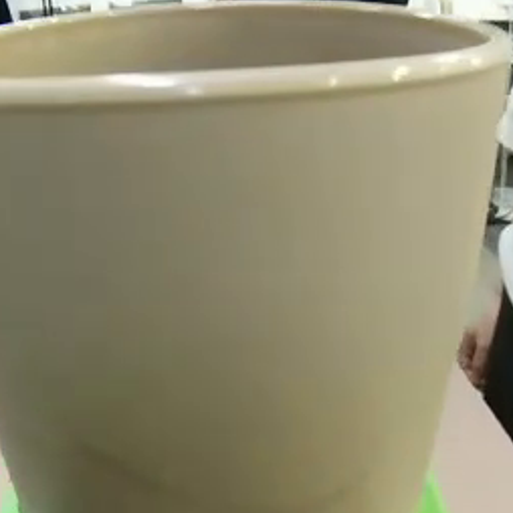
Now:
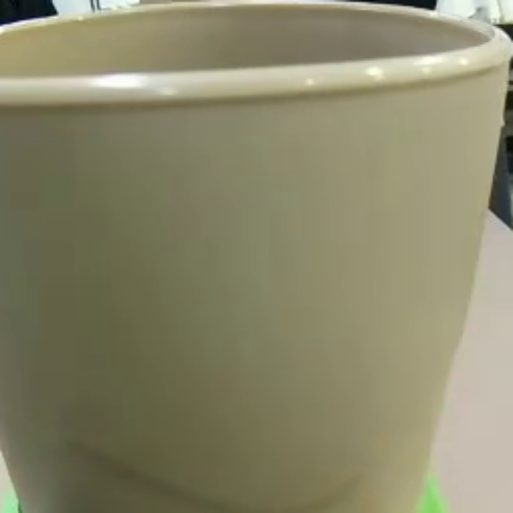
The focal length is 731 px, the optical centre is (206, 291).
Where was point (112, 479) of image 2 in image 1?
on the gripper
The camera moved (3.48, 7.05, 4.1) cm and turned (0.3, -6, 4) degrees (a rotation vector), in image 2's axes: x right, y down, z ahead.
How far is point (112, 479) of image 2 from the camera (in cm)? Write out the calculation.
Same point in image 1: it moves with the camera, so can't triangulate
Depth by eye ≈ 8.3 cm
